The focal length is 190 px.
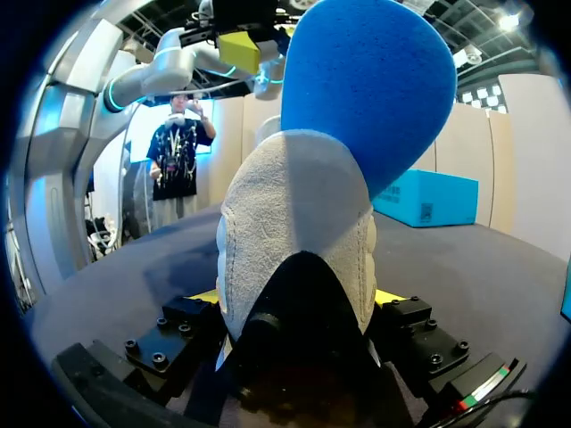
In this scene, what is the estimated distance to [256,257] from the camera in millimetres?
68

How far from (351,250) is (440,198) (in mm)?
467

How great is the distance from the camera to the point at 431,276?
180mm

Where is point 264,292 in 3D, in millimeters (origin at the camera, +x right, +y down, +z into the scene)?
(-12, 27, 64)

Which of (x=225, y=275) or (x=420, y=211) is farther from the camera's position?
(x=420, y=211)

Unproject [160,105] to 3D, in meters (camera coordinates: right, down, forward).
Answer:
(-1.657, -1.368, 1.486)

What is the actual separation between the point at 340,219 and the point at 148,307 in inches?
7.40

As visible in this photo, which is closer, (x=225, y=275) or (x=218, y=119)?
(x=225, y=275)

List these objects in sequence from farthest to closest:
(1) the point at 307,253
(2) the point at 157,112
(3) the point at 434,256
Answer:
1. (2) the point at 157,112
2. (3) the point at 434,256
3. (1) the point at 307,253

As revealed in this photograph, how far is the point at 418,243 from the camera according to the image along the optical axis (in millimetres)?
292

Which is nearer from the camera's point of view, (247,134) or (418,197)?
(418,197)

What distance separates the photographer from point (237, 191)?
7.5 cm

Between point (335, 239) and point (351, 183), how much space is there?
0.024 meters

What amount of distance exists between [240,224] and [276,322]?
3.9cm

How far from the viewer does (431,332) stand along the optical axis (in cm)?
5.3

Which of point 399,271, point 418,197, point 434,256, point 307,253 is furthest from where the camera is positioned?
point 418,197

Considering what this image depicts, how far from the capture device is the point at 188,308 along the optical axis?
0.067m

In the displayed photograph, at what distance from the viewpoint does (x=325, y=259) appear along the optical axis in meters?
0.068

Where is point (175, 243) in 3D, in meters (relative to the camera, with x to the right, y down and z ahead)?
(-0.228, 0.046, 0.294)

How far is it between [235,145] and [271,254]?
2117mm

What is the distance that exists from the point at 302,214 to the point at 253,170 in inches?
1.06

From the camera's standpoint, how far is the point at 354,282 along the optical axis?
0.235 ft

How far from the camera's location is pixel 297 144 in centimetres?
7.3
